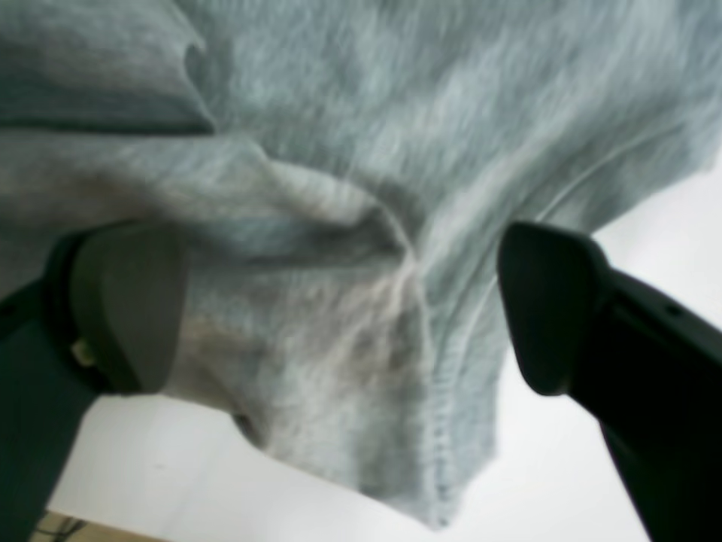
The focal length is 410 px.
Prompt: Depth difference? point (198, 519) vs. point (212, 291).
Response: 58mm

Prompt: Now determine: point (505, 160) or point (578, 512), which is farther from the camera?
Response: point (578, 512)

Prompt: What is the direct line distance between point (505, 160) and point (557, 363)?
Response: 90mm

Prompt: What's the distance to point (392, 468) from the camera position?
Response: 161mm

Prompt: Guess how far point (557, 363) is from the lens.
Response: 75mm

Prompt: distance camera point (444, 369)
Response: 156mm

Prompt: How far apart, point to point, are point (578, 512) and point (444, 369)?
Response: 100mm

